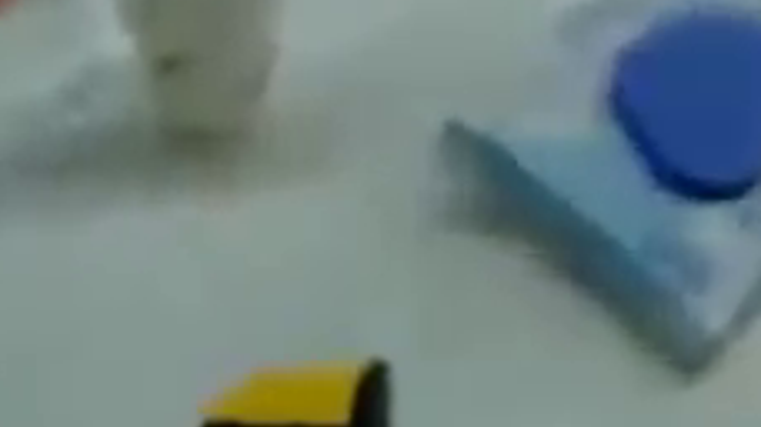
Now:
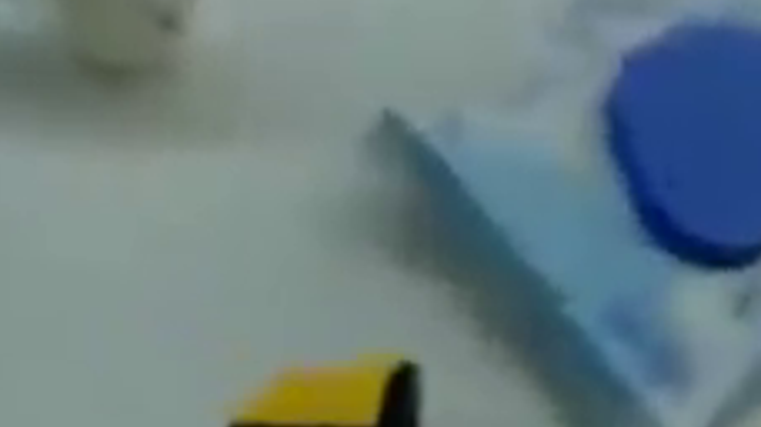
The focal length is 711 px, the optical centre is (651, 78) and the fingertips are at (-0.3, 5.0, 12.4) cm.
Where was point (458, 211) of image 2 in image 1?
[523, 185]
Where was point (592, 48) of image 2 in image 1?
[589, 49]
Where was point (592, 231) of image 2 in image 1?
[621, 187]
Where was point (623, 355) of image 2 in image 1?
[663, 272]
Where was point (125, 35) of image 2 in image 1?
[214, 105]
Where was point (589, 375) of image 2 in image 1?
[640, 288]
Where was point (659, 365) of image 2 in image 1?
[690, 276]
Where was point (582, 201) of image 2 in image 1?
[609, 166]
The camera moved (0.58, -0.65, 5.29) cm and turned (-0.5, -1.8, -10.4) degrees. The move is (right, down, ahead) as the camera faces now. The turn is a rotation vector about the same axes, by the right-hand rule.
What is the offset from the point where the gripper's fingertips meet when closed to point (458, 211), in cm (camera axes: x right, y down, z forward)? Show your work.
Same point in image 1: (523, 185)
Lens distortion: small
With the camera's turn undone = (523, 185) rotated by (0.5, 1.8, 10.4) degrees = (529, 155)
Parallax in x = 529 - 458 = 71 px
Pixels from centre = 529 - 651 = -122 px
Depth = (focal length * move right - pixels from centre * move ahead) / parallax = (711 * 0.58 - (-122) * 5.29) / 71 = (412.38 - (-645.38)) / 71 = 1057.76 / 71 = 14.9 cm
Right of the camera: about -4.2 cm
Down from the camera: about 2.9 cm
Offset = (right, down, depth) - fingertips = (-4.2, 2.9, 14.9) - (-0.3, 5.0, 12.4) = (-3.9, -2.1, 2.5) cm
Between the fingers? no
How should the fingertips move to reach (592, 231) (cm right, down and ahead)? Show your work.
Same point in image 1: (621, 187)
Lens distortion: small
With the camera's turn undone = (621, 187) rotated by (0.5, 1.8, 10.4) degrees = (625, 175)
Parallax in y = 175 - 231 = -56 px
Pixels from centre = 175 - 78 = 97 px
Depth = (focal length * move down - pixels from centre * move ahead) / parallax = (711 * (-0.65) - 97 * 5.29) / (-56) = (-462.15 - 513.13) / (-56) = -975.28 / (-56) = 17.4 cm
Right of the camera = (x - centre x) * depth / focal length = (592 - 651) * 17.4 / 711 = -1.4 cm
Down from the camera = (y - centre y) * depth / focal length = (231 - 78) * 17.4 / 711 = 3.7 cm
Offset = (right, down, depth) - fingertips = (-1.4, 3.7, 17.4) - (-0.3, 5.0, 12.4) = (-1.1, -1.3, 5.0) cm
Between the fingers? no
